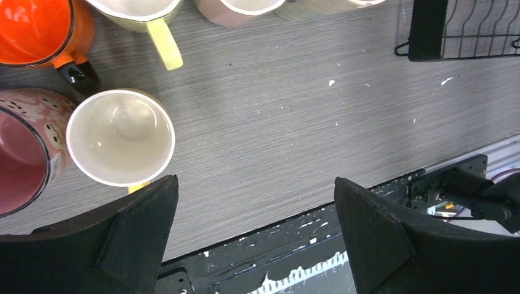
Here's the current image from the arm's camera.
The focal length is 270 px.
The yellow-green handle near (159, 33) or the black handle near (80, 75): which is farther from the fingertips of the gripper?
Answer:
The black handle.
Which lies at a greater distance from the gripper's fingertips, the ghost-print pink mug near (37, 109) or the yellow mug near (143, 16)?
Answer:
The ghost-print pink mug.
